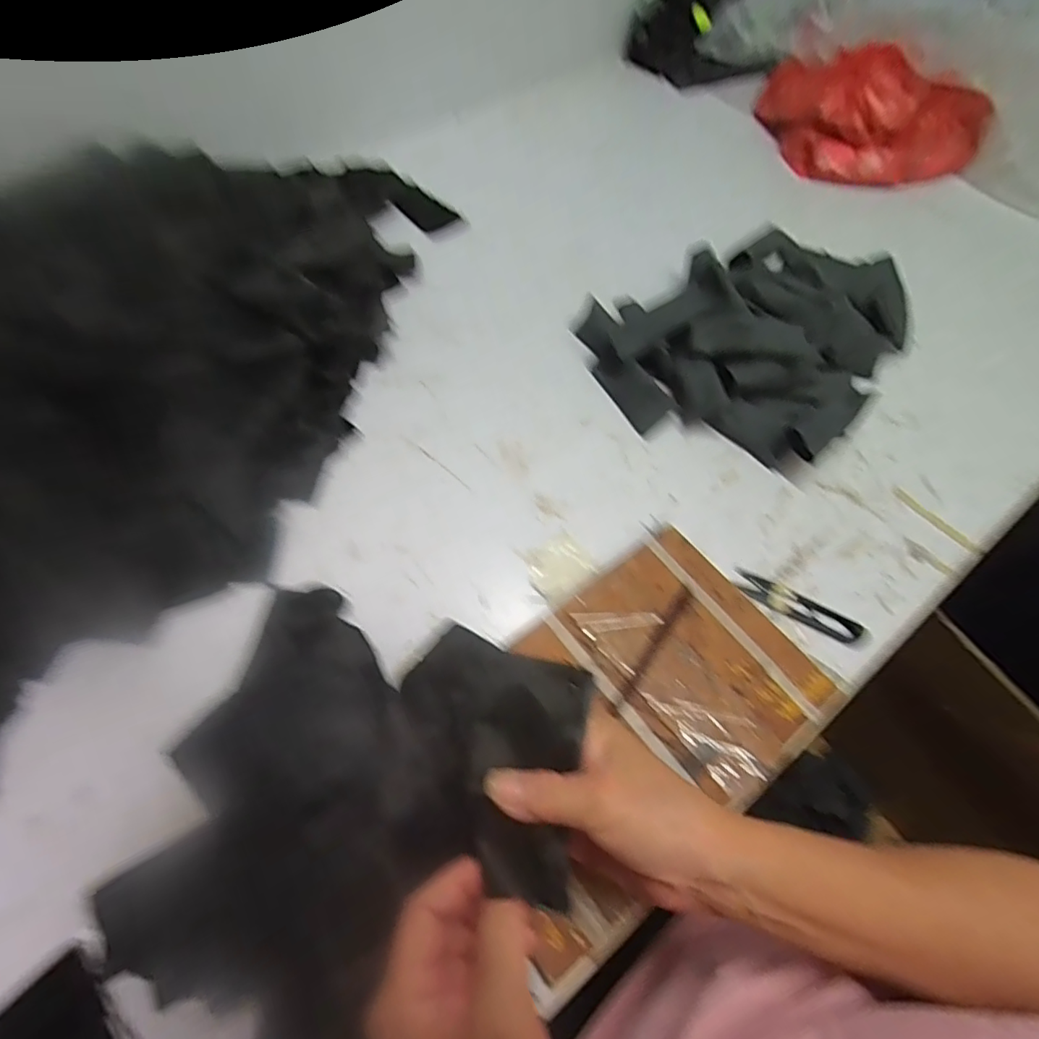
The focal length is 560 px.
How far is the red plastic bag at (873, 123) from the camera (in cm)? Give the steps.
Edges: (754, 112), (994, 112)
Physical size ≈ 32.8 cm
Apparent size = 994 − 754 = 240 px
Distance = focal length × physical size ÷ apparent size = 560 × 32.8 ÷ 240 = 76.5 cm
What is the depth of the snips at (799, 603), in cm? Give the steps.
Edges: (736, 571), (865, 636)
Physical size ≈ 11.5 cm
Apparent size = √((865 − 736)² + (636 − 571)²) = 144 px
Distance = focal length × physical size ÷ apparent size = 560 × 11.5 ÷ 144 = 44.7 cm
